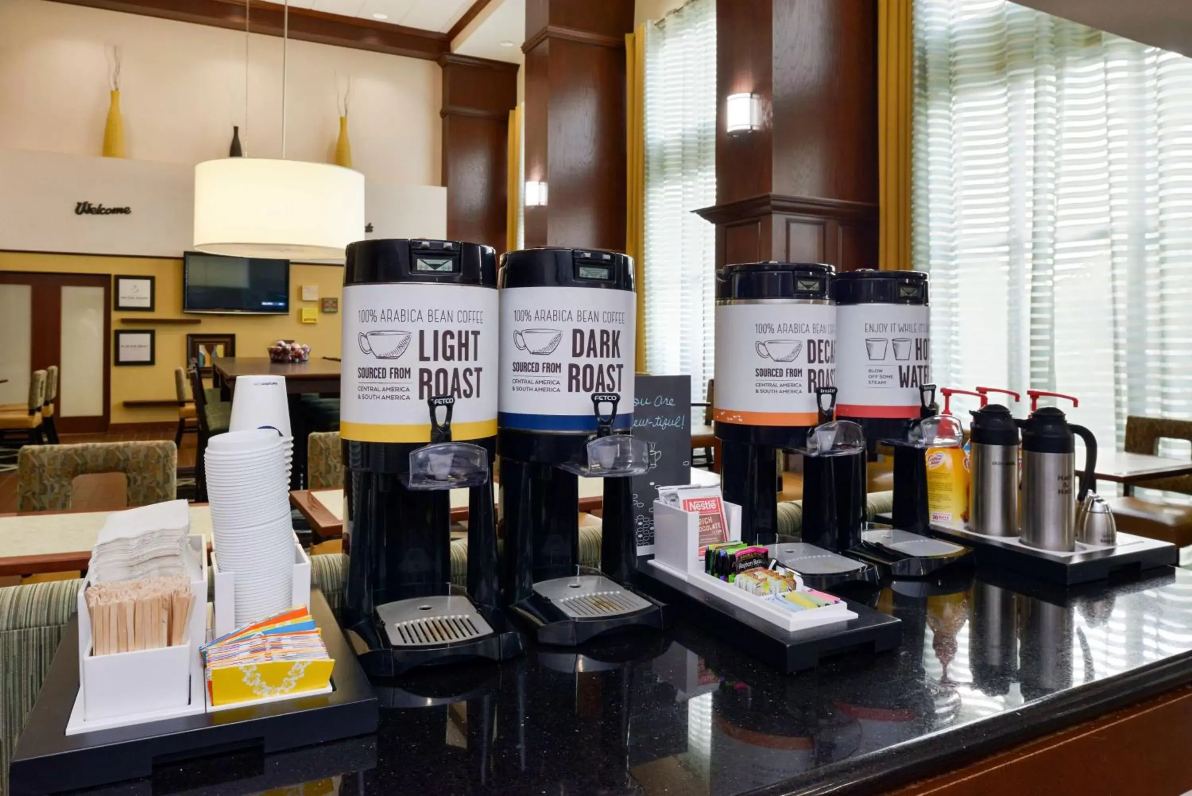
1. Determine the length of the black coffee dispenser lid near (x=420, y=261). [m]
Approx. 0.21 m
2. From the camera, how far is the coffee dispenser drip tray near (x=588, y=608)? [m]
Approx. 1.63 m
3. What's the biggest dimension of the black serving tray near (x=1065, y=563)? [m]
Approx. 0.52 m
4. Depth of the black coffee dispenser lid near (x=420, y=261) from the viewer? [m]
Approx. 1.54 m
